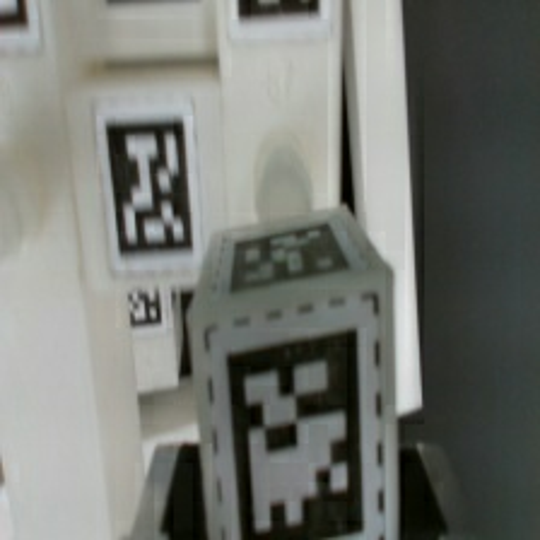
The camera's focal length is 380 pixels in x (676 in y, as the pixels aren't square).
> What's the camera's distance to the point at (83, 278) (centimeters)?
About 10.4 centimeters.
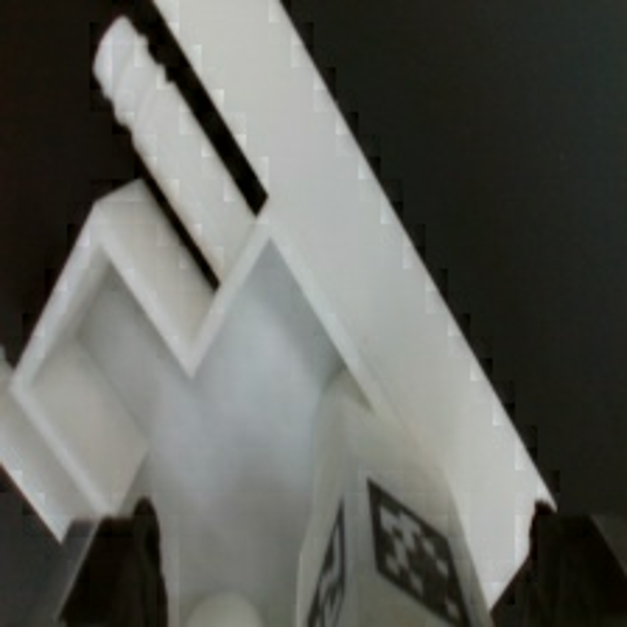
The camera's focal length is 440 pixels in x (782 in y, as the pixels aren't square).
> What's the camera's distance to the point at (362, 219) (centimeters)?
About 11.4 centimeters.
